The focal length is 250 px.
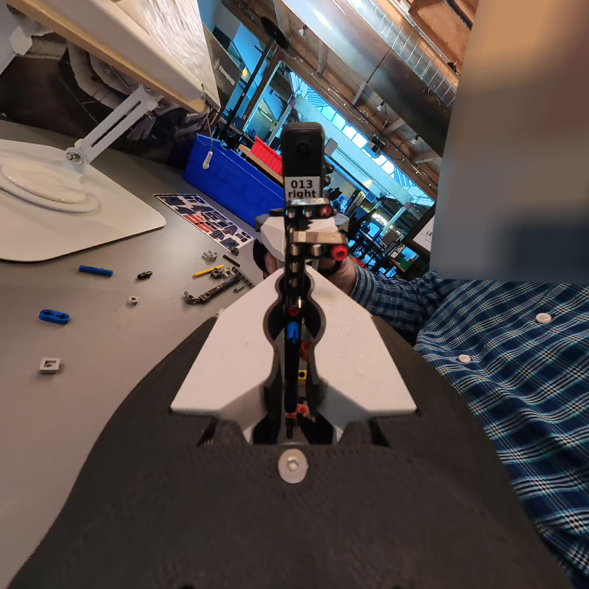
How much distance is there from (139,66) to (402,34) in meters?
4.088

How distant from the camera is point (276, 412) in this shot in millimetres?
199

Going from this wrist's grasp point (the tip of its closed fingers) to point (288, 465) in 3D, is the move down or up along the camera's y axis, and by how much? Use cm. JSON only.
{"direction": "down", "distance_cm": 5.1}

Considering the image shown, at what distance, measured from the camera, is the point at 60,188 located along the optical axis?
0.860ft

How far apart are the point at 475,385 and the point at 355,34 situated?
466.7cm

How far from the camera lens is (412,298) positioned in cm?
38.9

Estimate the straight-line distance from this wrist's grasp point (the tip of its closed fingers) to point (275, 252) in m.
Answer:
0.024

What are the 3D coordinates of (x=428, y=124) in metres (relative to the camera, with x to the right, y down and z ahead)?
(1.955, -2.494, 3.616)

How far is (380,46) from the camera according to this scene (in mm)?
3250

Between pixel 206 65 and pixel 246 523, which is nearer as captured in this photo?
pixel 246 523

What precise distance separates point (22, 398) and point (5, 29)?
220mm

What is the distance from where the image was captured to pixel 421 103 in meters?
3.490

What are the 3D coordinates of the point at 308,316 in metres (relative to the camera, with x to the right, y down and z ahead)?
(0.006, 0.009, 0.107)

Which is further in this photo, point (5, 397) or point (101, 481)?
point (5, 397)

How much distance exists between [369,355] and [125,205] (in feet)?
1.251

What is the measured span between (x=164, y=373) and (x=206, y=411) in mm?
20

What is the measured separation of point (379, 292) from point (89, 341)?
1.115ft

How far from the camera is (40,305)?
0.173 metres

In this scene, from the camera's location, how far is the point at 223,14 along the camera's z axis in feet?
16.119

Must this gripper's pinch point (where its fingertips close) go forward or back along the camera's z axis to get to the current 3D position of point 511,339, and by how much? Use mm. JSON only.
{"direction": "forward", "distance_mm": 83}

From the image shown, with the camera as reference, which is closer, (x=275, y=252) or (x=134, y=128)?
(x=275, y=252)

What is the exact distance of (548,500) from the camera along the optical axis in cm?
16.4

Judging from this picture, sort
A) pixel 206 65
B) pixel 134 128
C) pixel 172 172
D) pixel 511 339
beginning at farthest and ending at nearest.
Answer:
1. pixel 172 172
2. pixel 134 128
3. pixel 206 65
4. pixel 511 339

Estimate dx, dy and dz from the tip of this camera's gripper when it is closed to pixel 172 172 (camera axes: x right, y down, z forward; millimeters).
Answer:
(-278, -261, 411)

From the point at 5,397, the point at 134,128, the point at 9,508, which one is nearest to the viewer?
the point at 9,508

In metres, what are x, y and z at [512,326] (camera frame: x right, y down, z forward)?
(0.214, 0.032, 0.242)

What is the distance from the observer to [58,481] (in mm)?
119
